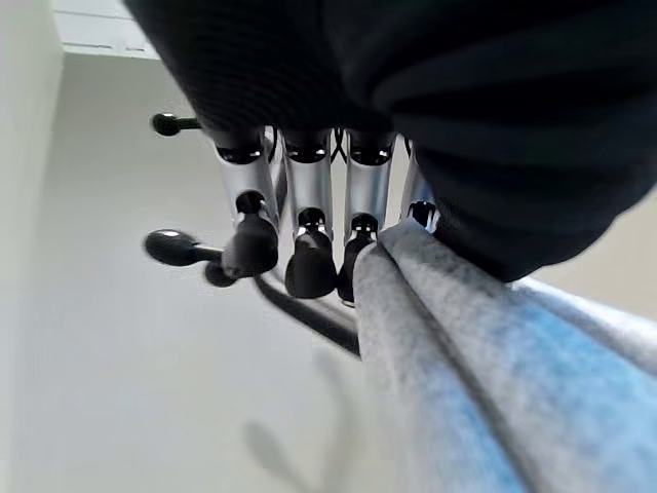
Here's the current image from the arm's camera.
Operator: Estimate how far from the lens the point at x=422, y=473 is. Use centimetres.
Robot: Close to 5.9 cm.
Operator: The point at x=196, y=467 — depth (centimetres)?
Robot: I'd estimate 50.6 cm.
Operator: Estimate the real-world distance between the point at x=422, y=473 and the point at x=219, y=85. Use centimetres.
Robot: Straight line: 9.1 cm.
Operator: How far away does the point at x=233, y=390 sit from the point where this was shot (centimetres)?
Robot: 55.3 cm.
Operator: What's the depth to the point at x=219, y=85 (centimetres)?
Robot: Depth: 7.4 cm.
